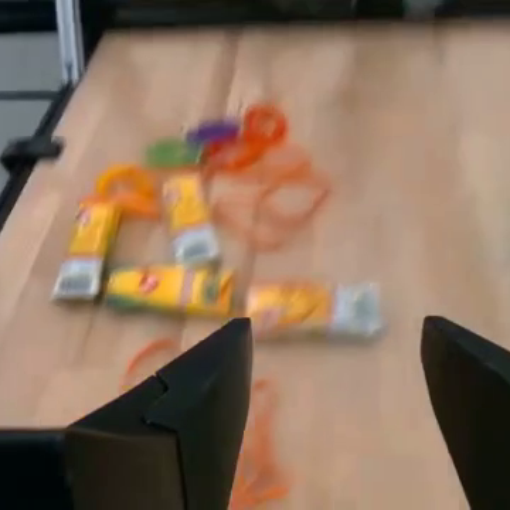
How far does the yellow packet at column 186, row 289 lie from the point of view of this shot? It's roughly 33.9 centimeters from the lens.
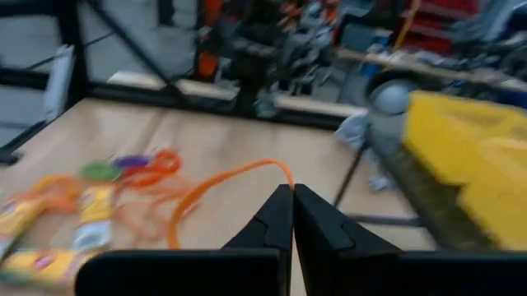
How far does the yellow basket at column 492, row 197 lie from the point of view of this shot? It's roughly 20.7 centimeters from the lens.
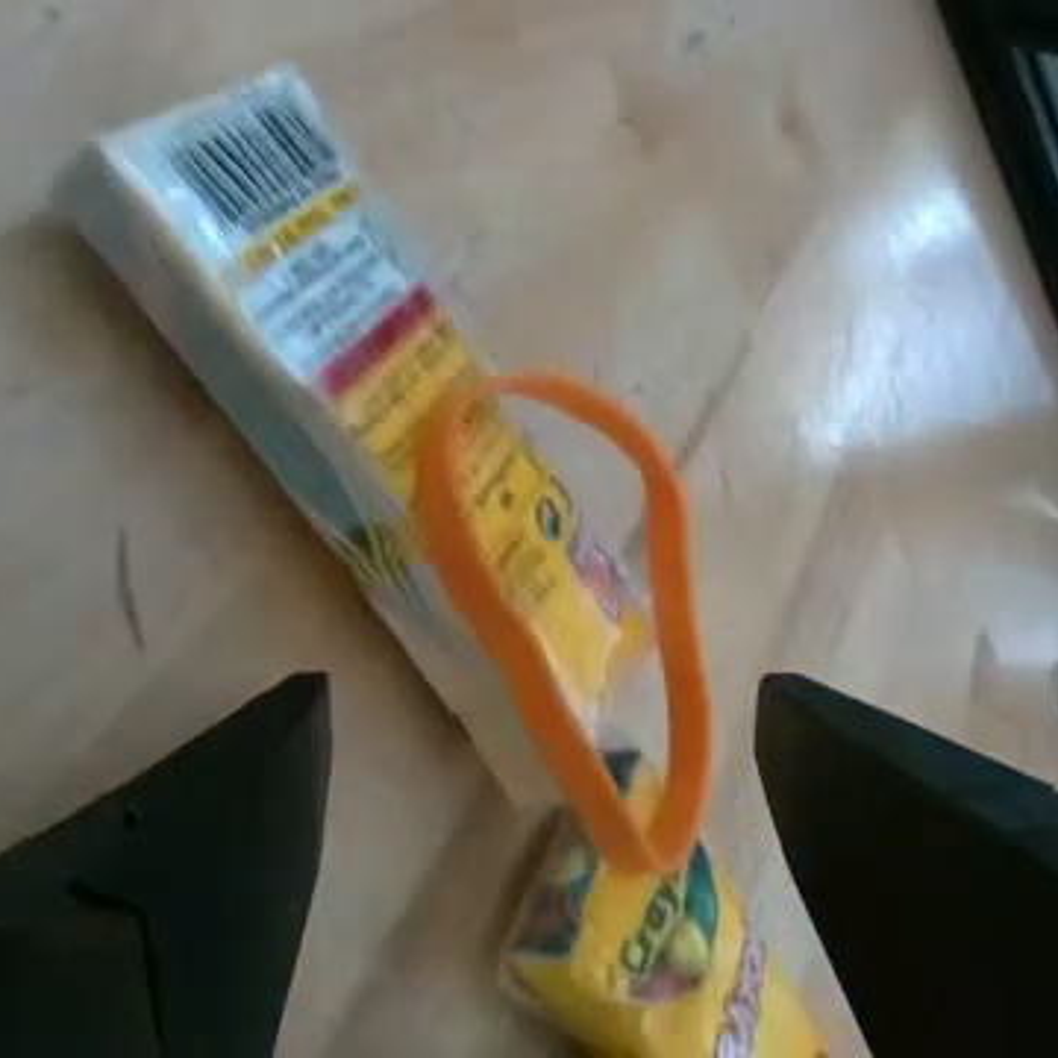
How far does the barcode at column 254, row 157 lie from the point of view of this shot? It's roughly 10.2 centimeters from the lens.
